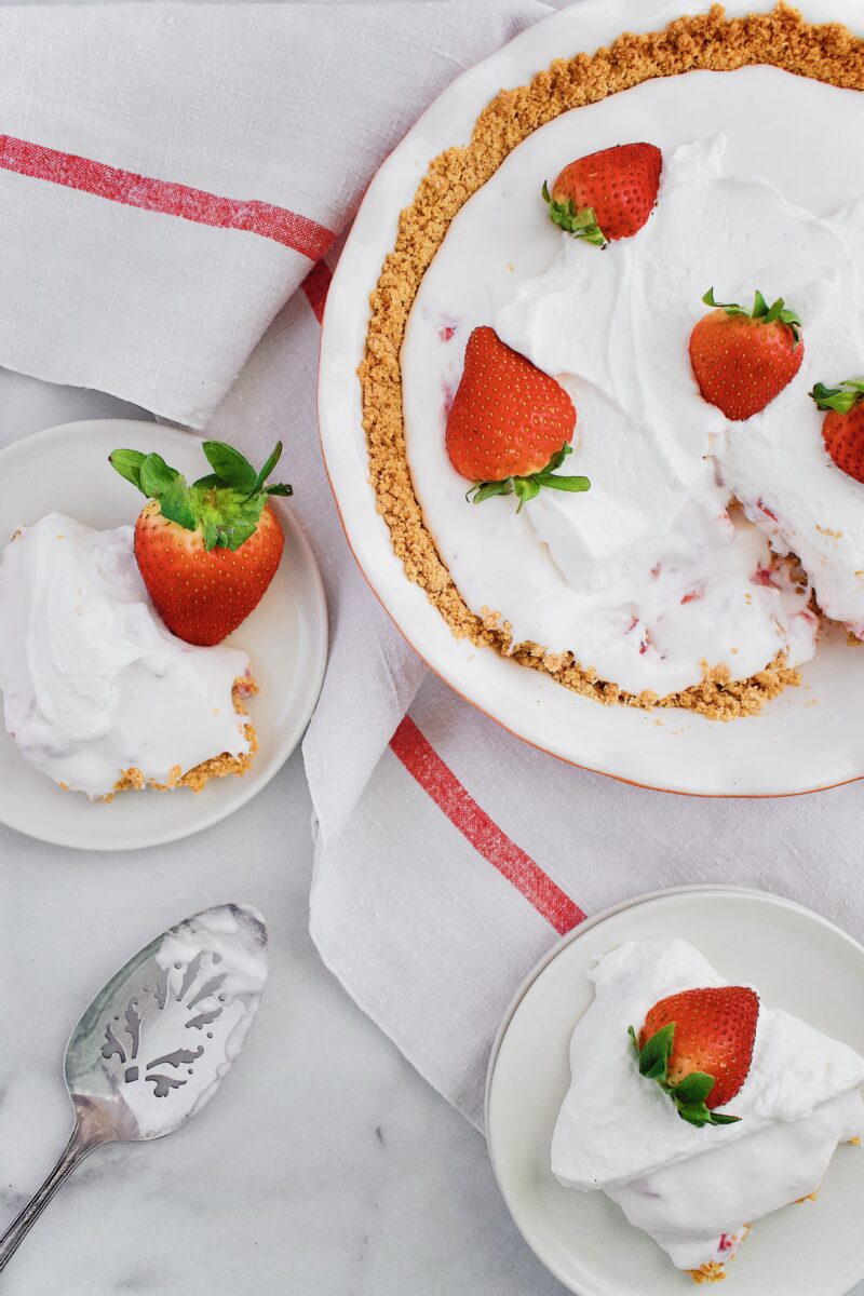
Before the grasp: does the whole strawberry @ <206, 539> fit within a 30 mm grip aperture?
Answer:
No.
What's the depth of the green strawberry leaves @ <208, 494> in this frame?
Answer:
Roughly 534 mm.
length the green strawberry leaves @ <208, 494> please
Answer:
It's about 57 mm long.
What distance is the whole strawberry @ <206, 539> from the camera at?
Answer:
526 mm, roughly.
